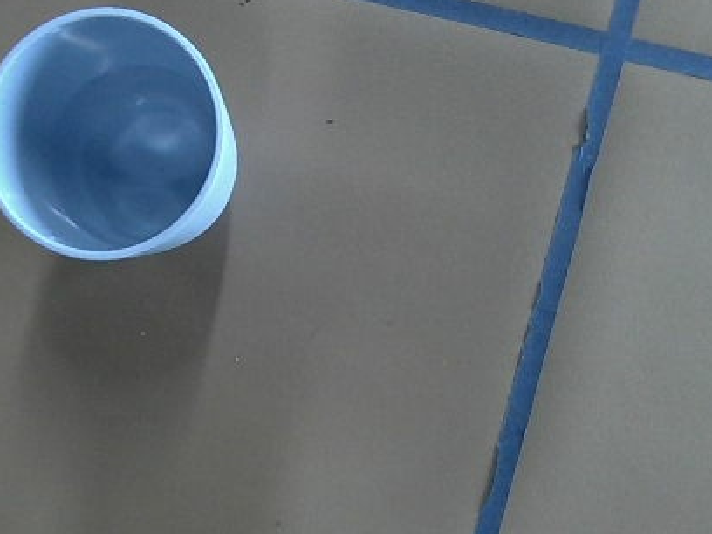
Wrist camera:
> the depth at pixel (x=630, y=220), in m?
around 0.355 m
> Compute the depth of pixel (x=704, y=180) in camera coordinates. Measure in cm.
around 35.6 cm
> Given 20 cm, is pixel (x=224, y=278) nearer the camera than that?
no
